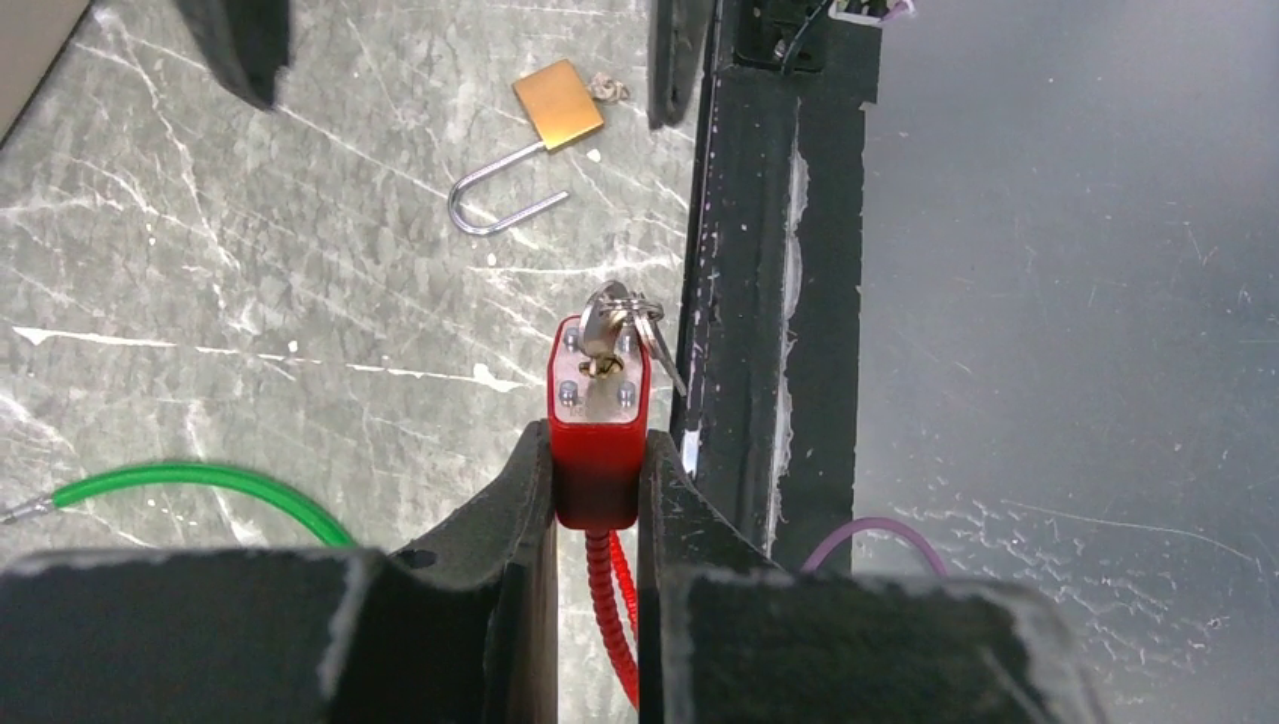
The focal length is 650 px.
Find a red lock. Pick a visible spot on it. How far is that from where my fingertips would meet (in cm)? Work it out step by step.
Where the fingertips would meet: at (611, 442), depth ~ 14.9 cm
Red lock: at (598, 406), depth ~ 11.7 cm
Forward = object depth - fingertip depth = 11.7 - 14.9 = -3.2 cm
Right of the fingertips ~ -0.1 cm
Down from the fingertips ~ -1.0 cm
Total distance = sqrt(forward**2 + right**2 + down**2) = sqrt((-3.2)**2 + (-0.1)**2 + (-1.0)**2) = 3.4 cm
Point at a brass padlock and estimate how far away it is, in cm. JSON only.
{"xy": [552, 94], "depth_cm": 46.4}
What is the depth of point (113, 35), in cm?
45.9
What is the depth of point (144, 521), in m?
0.404
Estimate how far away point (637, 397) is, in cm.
11.8
